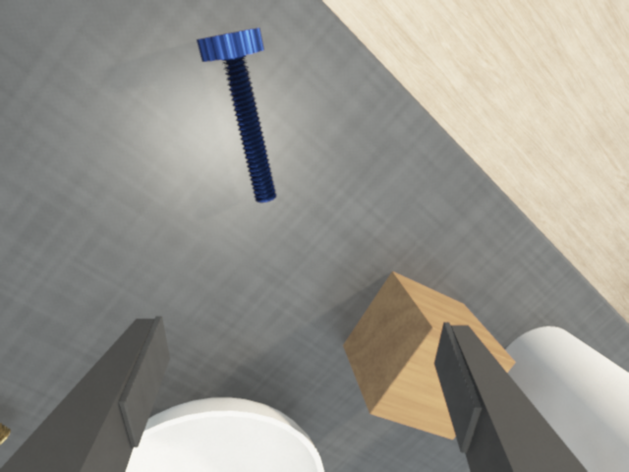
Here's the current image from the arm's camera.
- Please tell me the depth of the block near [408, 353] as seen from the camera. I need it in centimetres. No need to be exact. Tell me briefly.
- About 20 cm from the camera.
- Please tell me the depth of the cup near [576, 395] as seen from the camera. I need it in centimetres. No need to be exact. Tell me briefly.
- About 23 cm from the camera.
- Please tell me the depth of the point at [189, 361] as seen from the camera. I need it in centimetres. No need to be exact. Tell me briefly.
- About 24 cm from the camera.
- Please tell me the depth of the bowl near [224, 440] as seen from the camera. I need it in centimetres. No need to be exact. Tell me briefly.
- About 26 cm from the camera.
